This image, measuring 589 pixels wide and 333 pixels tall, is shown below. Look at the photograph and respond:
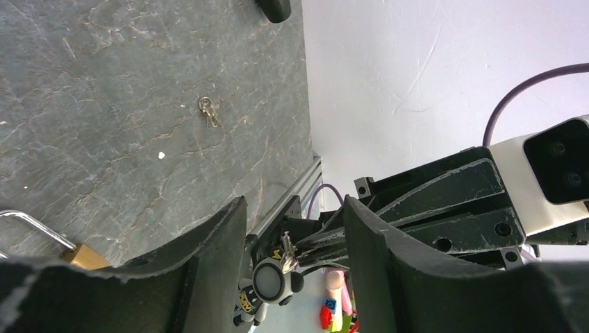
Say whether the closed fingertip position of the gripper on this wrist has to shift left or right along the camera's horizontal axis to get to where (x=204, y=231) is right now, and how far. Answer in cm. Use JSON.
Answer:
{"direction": "left", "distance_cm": 2.9}

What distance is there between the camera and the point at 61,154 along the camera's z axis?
0.184 metres

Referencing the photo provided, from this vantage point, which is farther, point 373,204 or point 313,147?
point 313,147

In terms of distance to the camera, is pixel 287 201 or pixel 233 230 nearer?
pixel 233 230

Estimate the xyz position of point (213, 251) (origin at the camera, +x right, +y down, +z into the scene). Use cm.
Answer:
(-2.4, 2.4, 8.5)

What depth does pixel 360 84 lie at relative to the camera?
26.98 inches

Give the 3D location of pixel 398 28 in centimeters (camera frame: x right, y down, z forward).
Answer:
(20.7, -29.2, 62.7)

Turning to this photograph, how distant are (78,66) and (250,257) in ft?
1.015

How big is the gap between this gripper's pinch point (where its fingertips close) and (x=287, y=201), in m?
0.411

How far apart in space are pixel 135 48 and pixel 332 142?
0.558m

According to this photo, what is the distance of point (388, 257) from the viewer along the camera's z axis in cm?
7.7

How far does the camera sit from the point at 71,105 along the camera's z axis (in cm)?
19.0

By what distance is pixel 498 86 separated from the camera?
609 mm

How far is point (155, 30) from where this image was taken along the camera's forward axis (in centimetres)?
25.2

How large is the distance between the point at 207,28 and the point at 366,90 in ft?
1.456

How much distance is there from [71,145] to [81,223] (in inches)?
2.03

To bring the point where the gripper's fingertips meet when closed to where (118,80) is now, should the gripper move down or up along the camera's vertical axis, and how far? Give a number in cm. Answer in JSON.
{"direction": "up", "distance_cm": 8.3}

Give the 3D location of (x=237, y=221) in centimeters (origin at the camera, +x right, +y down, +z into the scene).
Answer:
(-2.3, 2.0, 11.4)

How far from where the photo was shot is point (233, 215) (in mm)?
115

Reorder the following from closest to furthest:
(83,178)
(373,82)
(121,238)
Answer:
(83,178), (121,238), (373,82)

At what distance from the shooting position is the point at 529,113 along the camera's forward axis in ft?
2.000

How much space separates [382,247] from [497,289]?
49mm

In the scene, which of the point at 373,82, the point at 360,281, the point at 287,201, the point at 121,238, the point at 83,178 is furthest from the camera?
the point at 373,82

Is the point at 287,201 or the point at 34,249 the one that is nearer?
the point at 34,249

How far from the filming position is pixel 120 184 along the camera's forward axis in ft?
0.737

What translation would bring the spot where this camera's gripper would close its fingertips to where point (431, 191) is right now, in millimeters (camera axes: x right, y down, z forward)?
(80, -5, 28)

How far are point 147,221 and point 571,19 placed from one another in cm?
75.4
